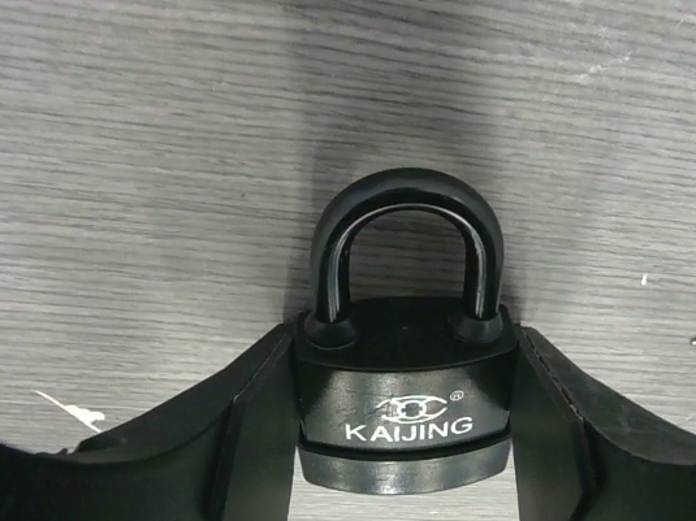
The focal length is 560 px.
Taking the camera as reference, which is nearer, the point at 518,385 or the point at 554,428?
the point at 554,428

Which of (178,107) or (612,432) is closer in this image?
(612,432)

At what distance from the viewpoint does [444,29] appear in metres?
0.101

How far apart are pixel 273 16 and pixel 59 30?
3.8cm

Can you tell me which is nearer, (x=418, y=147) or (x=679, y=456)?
(x=679, y=456)

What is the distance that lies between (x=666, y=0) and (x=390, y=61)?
0.051 meters

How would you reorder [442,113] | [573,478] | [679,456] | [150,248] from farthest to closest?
[150,248] > [442,113] > [573,478] > [679,456]

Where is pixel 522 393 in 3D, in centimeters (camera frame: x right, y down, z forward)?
(3.7, 2.8, 11.4)

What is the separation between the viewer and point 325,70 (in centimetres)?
10.7

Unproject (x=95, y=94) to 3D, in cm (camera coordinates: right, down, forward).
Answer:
(-4.7, -3.2, 11.3)

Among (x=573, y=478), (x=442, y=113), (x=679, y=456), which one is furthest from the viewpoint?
(x=442, y=113)

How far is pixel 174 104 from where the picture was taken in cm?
11.4

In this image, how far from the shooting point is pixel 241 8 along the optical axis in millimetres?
101

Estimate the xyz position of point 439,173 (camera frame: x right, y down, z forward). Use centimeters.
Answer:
(1.8, -1.7, 10.9)

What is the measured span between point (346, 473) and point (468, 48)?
0.317ft

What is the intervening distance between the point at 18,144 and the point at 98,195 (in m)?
0.017

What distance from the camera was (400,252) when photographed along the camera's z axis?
134 mm

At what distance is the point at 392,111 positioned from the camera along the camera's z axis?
0.112 metres

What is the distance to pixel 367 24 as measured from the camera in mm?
101

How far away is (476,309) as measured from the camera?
0.121 m

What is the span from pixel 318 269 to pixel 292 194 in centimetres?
1.9

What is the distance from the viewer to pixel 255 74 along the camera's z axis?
10.9cm

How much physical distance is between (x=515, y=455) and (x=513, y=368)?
0.063 ft
